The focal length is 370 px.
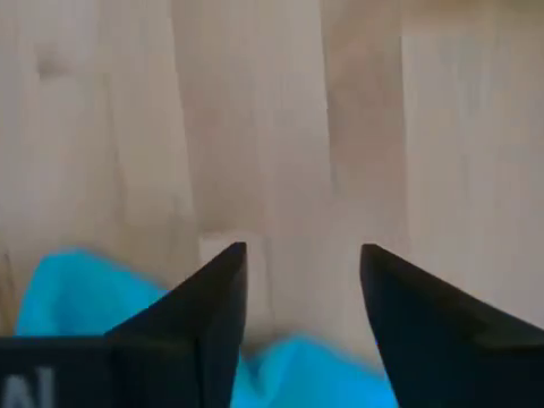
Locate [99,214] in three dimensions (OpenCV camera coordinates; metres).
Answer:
(-0.121, 0.008, 0.259)

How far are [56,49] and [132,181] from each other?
0.101 m

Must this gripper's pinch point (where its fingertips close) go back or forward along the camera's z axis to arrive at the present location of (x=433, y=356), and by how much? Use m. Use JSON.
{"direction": "back", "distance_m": 0.042}

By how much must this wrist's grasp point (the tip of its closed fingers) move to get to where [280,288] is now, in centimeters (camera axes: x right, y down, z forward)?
(-0.6, 3.9, 14.4)

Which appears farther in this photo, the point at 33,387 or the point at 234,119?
the point at 234,119

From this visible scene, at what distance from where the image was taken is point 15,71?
0.252m

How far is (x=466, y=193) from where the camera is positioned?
233 millimetres

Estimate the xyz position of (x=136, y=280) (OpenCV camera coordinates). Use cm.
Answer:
(-9.3, 5.3, 25.5)

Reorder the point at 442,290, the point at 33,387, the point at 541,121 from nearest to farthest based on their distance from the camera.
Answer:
the point at 33,387 → the point at 442,290 → the point at 541,121

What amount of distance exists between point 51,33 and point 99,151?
0.083m

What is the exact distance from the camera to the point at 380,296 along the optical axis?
0.299ft

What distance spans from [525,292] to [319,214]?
0.145m

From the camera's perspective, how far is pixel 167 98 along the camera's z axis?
9.60 inches

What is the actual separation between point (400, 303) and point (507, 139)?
0.198 m

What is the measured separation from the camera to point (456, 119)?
8.96 inches

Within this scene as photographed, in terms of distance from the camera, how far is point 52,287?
0.822 feet

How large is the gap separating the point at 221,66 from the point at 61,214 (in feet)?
0.502

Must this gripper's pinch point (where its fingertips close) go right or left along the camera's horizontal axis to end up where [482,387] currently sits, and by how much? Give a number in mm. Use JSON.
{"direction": "right", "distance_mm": 19}

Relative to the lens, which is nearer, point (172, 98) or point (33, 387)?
point (33, 387)

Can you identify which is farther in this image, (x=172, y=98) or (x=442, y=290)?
(x=172, y=98)

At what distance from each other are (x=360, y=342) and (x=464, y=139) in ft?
0.493

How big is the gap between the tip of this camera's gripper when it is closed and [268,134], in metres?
0.147

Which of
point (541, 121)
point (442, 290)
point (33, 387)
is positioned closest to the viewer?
point (33, 387)

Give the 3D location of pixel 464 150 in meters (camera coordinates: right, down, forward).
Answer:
(0.121, -0.034, 0.230)

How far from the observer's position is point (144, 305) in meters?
0.250

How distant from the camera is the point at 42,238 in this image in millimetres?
266

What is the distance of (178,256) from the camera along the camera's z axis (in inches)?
10.14
